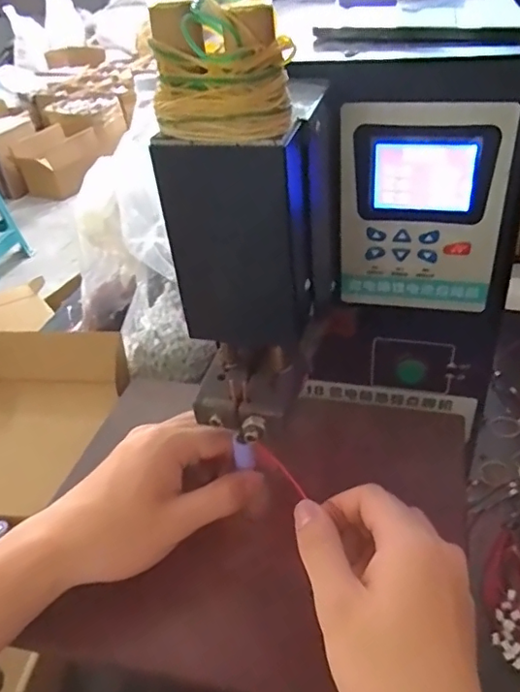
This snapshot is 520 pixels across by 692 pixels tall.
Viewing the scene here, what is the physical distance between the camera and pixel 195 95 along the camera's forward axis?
0.246 metres

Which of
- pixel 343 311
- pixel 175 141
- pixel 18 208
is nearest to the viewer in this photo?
pixel 175 141

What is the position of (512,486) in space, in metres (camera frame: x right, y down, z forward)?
(0.235, 0.130, 0.513)

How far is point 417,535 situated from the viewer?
0.263m

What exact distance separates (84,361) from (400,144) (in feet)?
1.131

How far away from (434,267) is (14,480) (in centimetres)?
40.4

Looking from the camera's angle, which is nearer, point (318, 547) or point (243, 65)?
point (243, 65)

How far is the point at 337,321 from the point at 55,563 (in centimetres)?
25.1

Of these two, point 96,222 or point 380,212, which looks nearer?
point 380,212

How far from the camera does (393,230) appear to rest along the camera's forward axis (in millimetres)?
385

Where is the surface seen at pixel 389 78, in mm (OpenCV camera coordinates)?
(78, -161, 324)

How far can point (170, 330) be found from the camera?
515mm

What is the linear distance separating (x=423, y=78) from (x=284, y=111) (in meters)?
0.125

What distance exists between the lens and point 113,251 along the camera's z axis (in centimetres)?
62.2

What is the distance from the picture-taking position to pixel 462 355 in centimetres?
43.5

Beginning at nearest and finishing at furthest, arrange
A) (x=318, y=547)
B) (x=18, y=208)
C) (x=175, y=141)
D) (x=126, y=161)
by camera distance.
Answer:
(x=175, y=141) → (x=318, y=547) → (x=126, y=161) → (x=18, y=208)

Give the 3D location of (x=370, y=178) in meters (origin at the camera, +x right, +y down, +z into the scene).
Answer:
(0.074, -0.113, 0.367)

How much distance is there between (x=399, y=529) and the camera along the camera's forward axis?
10.60 inches

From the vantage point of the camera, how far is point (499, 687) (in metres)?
0.395

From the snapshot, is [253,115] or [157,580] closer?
[253,115]

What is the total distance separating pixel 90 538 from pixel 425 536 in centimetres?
17.9

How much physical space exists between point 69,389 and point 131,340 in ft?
0.238

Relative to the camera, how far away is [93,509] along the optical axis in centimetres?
32.3
